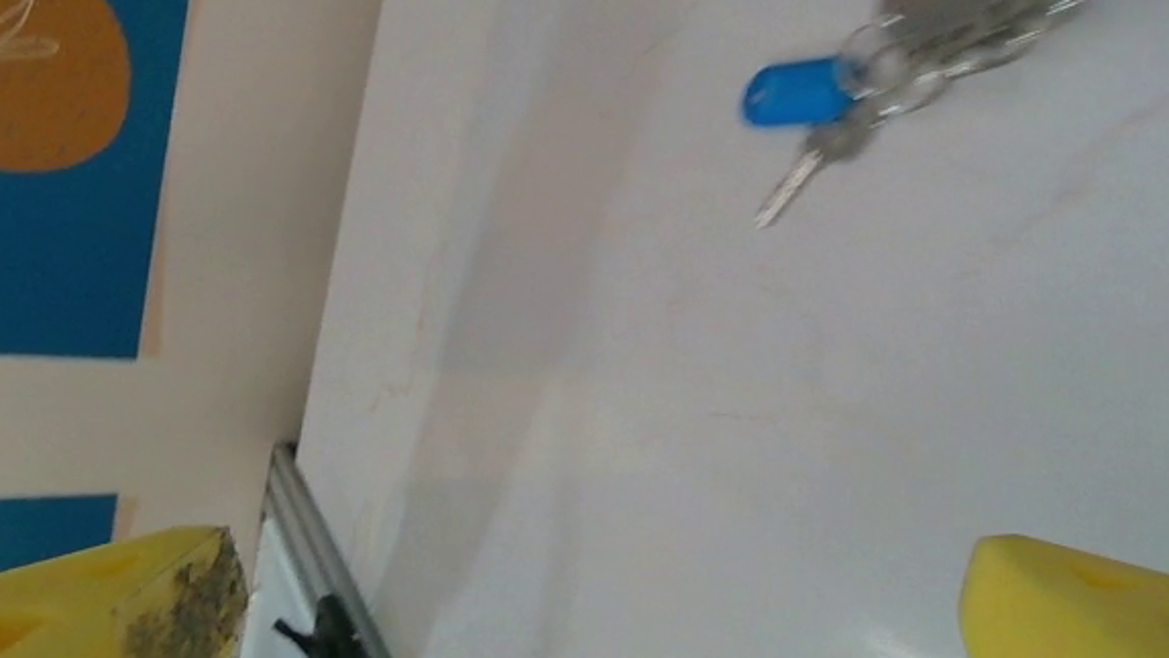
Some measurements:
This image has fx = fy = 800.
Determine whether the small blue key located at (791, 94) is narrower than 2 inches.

yes

